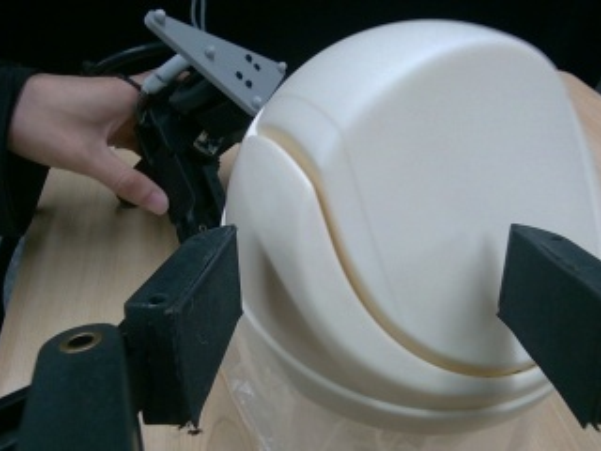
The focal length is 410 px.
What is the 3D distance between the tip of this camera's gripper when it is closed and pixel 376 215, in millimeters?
17

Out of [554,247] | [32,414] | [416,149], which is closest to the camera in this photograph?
[32,414]

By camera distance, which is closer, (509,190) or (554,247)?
(554,247)

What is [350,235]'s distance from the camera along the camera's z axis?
0.313 feet

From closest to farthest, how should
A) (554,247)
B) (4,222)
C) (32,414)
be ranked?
(32,414)
(554,247)
(4,222)

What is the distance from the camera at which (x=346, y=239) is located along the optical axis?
0.095 m

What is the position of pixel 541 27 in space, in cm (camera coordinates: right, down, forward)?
(83.4, -68.7, 133.2)

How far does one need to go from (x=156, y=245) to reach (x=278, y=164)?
239 mm

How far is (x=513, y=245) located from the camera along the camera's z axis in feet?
0.277

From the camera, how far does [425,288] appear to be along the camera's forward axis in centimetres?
10.2

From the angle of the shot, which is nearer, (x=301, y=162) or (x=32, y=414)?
(x=32, y=414)

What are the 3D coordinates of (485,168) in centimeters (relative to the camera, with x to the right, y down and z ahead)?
(4.9, -1.5, 10.5)

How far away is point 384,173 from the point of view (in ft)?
0.316

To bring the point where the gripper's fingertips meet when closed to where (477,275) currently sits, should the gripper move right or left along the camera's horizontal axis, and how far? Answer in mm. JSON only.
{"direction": "right", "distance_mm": 21}

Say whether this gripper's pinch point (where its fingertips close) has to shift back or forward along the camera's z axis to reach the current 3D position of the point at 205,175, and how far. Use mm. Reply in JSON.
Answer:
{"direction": "forward", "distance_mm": 154}

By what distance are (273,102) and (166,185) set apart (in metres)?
0.161

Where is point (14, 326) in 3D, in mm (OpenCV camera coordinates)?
(-182, 64, 277)

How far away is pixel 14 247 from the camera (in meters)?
0.359

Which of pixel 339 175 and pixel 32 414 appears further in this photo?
pixel 339 175

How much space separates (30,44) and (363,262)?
124.2 centimetres

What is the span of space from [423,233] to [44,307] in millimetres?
277

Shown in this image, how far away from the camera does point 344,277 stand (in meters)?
0.096

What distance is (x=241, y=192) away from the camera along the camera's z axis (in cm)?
11.7

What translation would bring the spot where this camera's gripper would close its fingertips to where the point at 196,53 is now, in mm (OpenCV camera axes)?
(-73, -96, 107)

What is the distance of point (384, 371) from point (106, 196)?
0.323 m

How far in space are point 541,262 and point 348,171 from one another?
4.5cm

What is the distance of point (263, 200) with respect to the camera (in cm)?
10.7
